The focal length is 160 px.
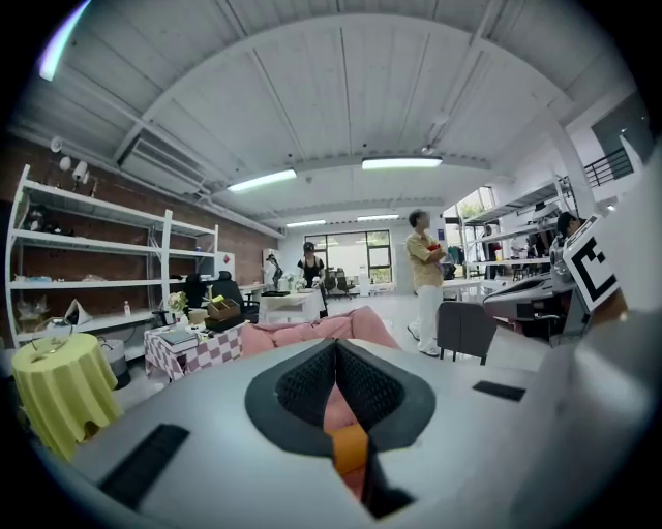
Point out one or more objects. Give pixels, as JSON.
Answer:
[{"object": "pillow", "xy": [350, 447]}]

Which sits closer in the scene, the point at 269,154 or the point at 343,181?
the point at 269,154

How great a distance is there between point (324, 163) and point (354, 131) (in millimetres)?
705

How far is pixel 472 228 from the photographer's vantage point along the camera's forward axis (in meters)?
4.907

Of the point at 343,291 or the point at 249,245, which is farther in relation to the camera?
the point at 343,291

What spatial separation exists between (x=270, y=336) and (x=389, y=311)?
3430mm

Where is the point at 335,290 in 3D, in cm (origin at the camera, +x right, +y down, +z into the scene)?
(9.6, 104.4, 541.0)

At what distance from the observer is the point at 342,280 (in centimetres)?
522.2

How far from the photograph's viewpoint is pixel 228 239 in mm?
3441

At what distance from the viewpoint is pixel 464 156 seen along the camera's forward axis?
194.1 centimetres

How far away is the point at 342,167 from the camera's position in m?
2.282

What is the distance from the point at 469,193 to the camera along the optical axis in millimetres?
3226

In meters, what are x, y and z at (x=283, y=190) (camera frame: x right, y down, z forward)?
(-1.089, -1.573, 3.236)

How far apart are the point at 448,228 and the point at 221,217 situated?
7152mm

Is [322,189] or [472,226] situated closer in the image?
[322,189]

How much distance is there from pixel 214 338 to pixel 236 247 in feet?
11.456

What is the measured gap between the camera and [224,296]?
2.013 meters

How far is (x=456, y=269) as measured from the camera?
5.089 m
